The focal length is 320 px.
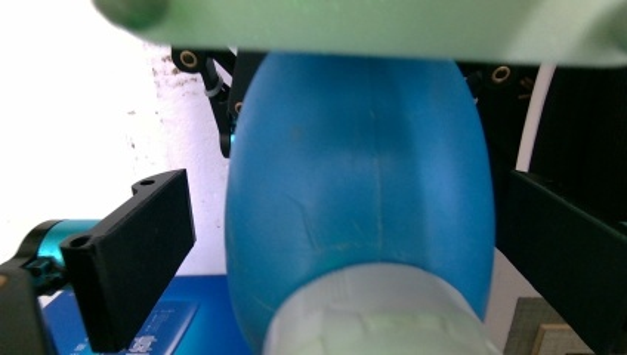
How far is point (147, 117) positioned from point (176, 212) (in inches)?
9.62

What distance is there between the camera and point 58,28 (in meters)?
0.273

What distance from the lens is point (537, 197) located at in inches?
3.33

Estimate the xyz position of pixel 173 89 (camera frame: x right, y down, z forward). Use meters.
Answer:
(-0.127, -0.080, 0.291)

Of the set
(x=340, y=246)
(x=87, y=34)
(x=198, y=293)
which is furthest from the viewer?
(x=198, y=293)

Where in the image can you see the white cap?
(370, 317)

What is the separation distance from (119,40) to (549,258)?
0.333m

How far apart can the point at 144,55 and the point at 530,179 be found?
0.305 m

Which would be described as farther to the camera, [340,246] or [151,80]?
[151,80]

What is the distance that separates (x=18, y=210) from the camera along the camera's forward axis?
12.61 inches

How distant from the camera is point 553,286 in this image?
7.9 centimetres

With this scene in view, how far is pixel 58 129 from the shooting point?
298mm

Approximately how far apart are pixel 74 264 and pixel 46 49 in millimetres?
314

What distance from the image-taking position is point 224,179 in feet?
1.046

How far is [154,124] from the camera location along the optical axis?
0.984 ft

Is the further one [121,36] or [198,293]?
[198,293]

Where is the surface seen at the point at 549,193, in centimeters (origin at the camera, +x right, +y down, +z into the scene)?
(6.0, 0.4, 8.1)

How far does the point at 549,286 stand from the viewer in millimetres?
81
